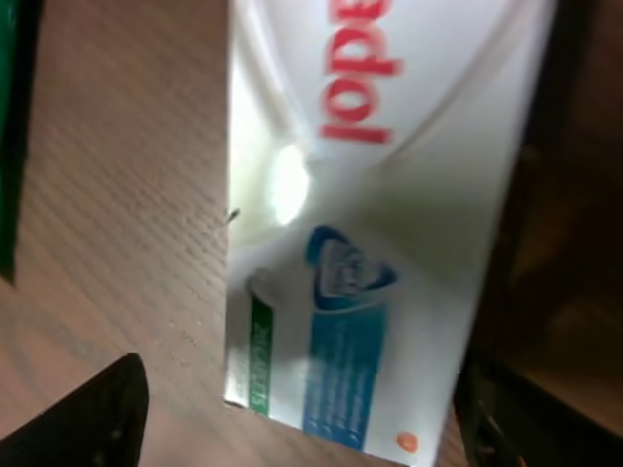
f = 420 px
(1) Estimate depth: the spot at pixel <441, 332>.
Solution: About 8.0 cm
(2) what depth is the spot at pixel <199, 151> at
Solution: About 11.1 cm
(3) What's the distance from my viewpoint to the spot at pixel <306, 444>?
Solution: About 13.1 cm
(4) Depth estimate for the spot at pixel <464, 435>, please.
Solution: About 9.3 cm
(5) How much extra distance from the camera does the spot at pixel <31, 191> have compared with the spot at pixel <57, 61>?
Solution: About 2.0 cm
(6) Where along the depth axis is the spot at pixel <135, 326>, counting from the camera?
Solution: About 14.0 cm
(7) What is the direct line distance between the spot at pixel <199, 151> and the spot at pixel <135, 326>?
Solution: About 6.8 cm
